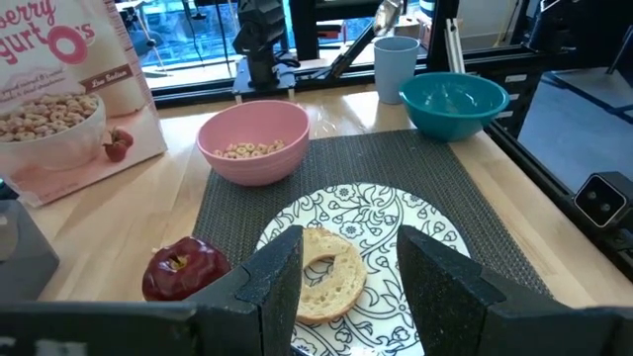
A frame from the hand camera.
Q1. Does the plate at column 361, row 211 lie closer than 200mm to the tips of the claw? (Y/N)
A1. N

Q2. Approach-axis distance from fingertips to the bagel, please.
A2. 133mm

Q3. Forward gap along the tool axis between gripper tips and the red apple?
A3. 120mm

Q4. Looking through the gripper camera, what's the vertical distance between the gripper's aim line and the red apple?
A4. 95mm down

Q5. how much to move the arm left or right and up or down so it lines up with the bagel
A5. 2mm left, 138mm down

Q6. For the red apple, what's the left/right correction for the gripper?
A6. 115mm left

